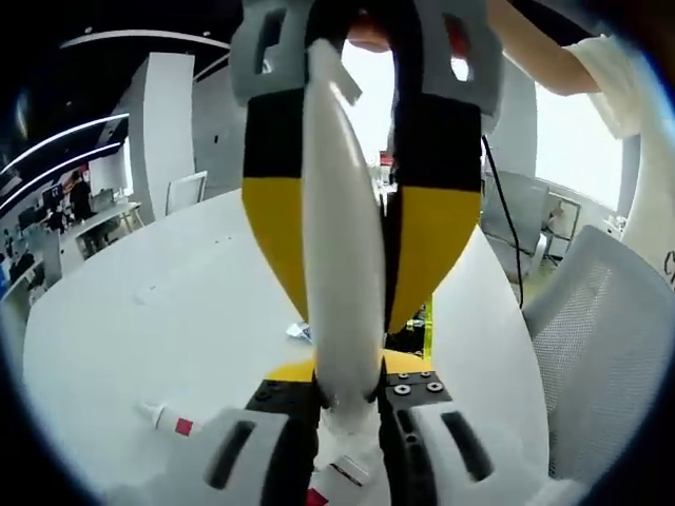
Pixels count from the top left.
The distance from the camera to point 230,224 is 590 mm.
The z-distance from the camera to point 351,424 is 82 mm.
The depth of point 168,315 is 243 mm.
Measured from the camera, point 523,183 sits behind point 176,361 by 912 mm.
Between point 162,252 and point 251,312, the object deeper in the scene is point 162,252.
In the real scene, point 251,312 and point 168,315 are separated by 141 mm, point to point.
